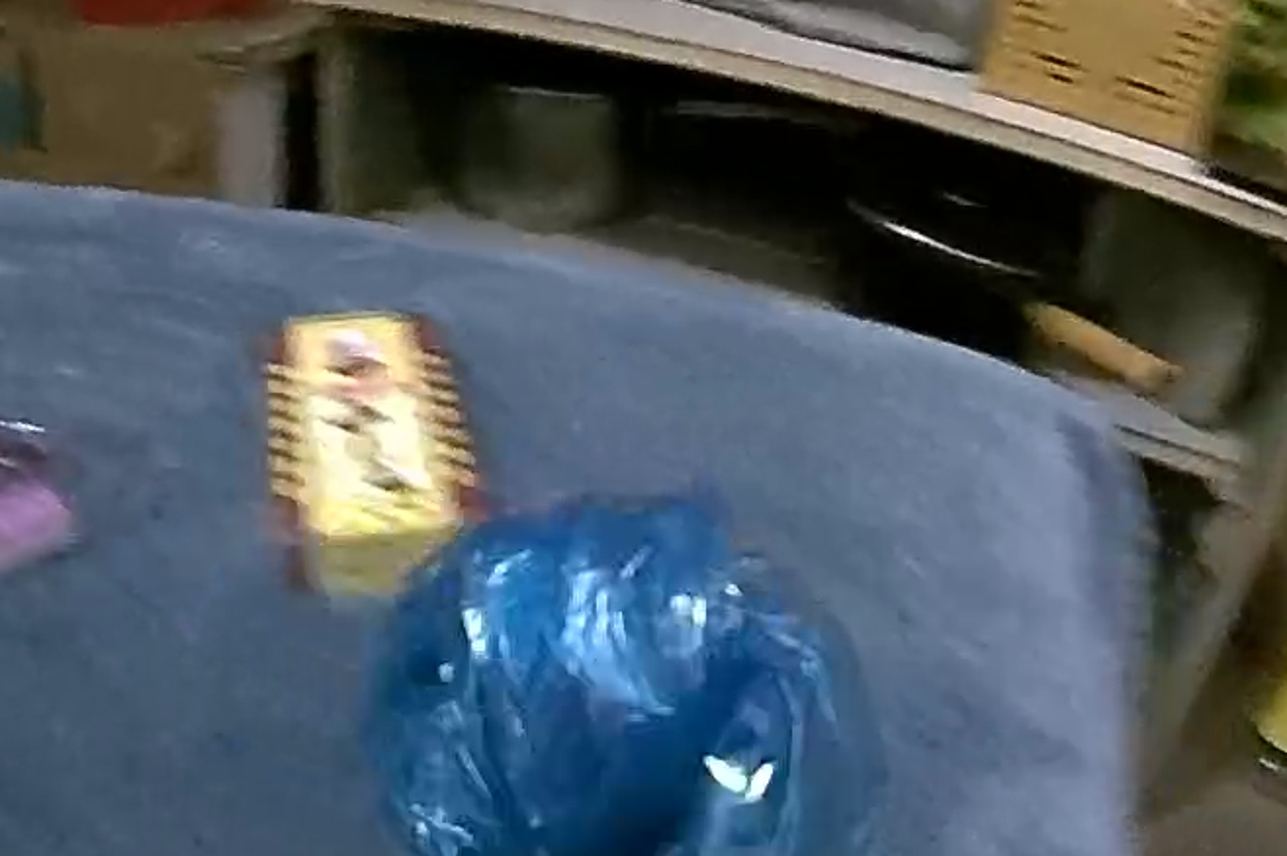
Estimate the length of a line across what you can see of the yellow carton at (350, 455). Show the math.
Real size ≈ 6.1 cm
Endpoints: (269, 463), (470, 445)
Apparent size = √((470 − 269)² + (463 − 445)²) = 202 px
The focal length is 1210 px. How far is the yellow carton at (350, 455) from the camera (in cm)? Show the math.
Depth = focal length × real size ÷ apparent size = 1210 × 6.1 ÷ 202 = 36.5 cm
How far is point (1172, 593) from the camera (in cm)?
91.2
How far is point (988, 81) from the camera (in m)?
0.736
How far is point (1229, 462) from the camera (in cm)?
79.3
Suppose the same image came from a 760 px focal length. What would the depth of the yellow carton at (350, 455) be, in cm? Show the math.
Depth = focal length × real size ÷ apparent size = 760 × 6.1 ÷ 202 = 23.0 cm
